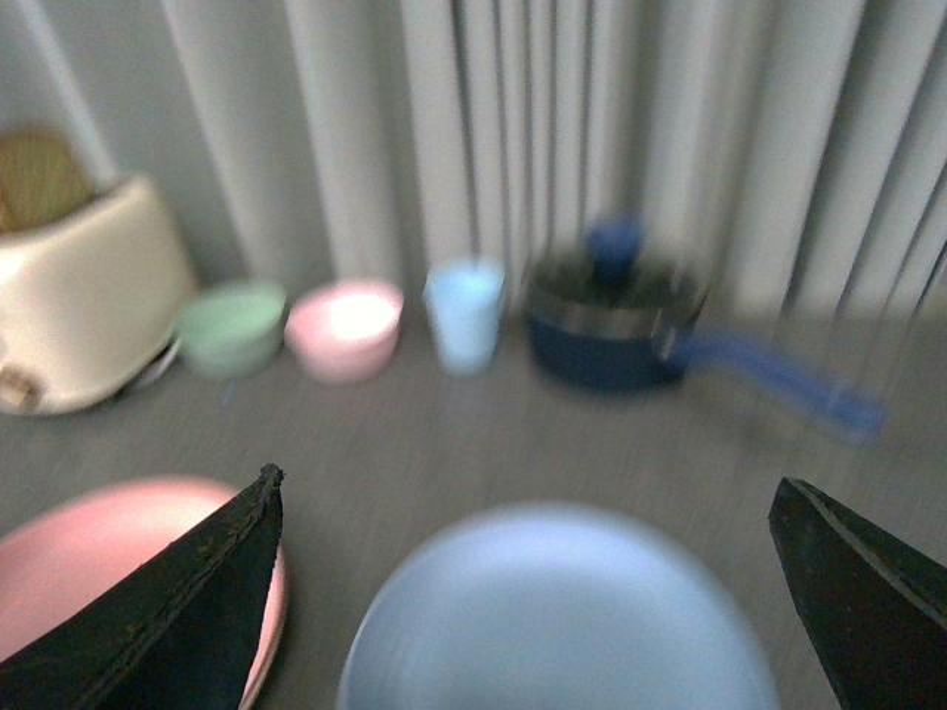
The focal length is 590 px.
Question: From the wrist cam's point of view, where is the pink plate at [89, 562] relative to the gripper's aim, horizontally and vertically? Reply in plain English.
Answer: The offset is 27.0 centimeters to the left and 24.6 centimeters down.

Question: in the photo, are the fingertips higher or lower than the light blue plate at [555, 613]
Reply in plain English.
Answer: In the photo, the fingertips appear higher than the light blue plate at [555, 613].

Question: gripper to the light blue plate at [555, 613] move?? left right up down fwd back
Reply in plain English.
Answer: To get to the light blue plate at [555, 613]: 4.1 centimeters to the right, 24.2 centimeters down and 15.7 centimeters forward.

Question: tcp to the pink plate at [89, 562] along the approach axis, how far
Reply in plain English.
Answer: 19.7 centimeters or so.

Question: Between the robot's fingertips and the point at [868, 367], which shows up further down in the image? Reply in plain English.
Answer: In the image, the robot's fingertips appear further down.

